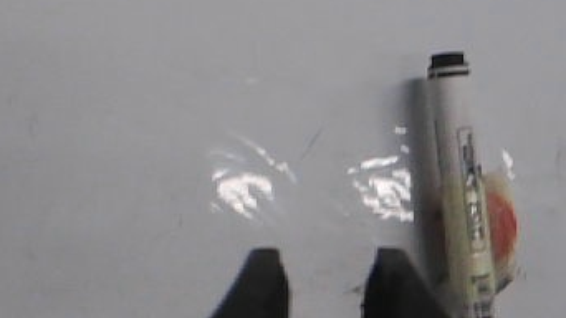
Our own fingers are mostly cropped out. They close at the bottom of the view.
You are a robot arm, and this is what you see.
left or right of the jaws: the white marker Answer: right
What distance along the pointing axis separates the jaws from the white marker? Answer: 14.7 cm
